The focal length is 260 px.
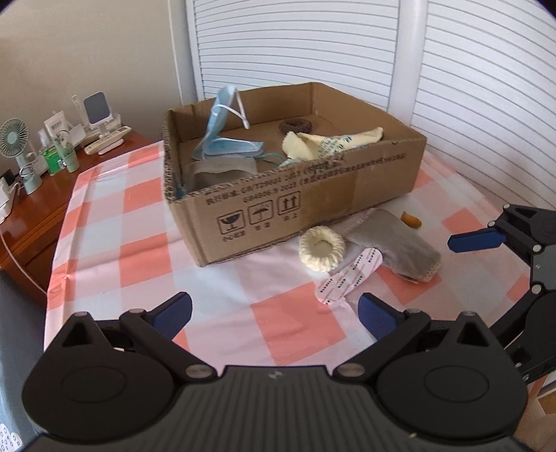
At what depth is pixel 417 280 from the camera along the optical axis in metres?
0.20

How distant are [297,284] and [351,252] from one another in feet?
0.20

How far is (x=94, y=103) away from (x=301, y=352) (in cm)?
69.7

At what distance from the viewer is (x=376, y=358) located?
6.4 cm

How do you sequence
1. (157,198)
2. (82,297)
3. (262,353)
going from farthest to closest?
(157,198) → (82,297) → (262,353)

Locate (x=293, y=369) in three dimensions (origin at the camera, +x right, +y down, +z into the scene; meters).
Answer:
(0.005, 0.035, 0.061)

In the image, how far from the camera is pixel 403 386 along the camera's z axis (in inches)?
1.94

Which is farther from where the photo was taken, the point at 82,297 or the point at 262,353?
the point at 82,297

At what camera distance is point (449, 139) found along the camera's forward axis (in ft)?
1.20

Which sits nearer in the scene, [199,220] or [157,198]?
[199,220]

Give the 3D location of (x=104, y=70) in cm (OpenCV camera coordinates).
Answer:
(-56.2, -53.5, 58.6)

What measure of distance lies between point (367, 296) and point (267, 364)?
0.09m

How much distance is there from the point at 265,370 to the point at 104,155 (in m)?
0.66

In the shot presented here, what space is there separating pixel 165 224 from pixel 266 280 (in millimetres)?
130

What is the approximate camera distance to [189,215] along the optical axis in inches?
6.86

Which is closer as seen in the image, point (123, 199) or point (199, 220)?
point (199, 220)

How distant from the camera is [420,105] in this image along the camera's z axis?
371 mm

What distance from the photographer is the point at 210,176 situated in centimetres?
24.7

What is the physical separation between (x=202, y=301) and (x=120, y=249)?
0.12 m

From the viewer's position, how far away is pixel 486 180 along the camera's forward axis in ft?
1.14

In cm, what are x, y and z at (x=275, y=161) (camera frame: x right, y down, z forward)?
(0.1, -8.6, 30.3)

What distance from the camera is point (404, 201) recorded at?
271 mm

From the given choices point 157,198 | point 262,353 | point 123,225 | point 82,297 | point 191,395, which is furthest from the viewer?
point 157,198
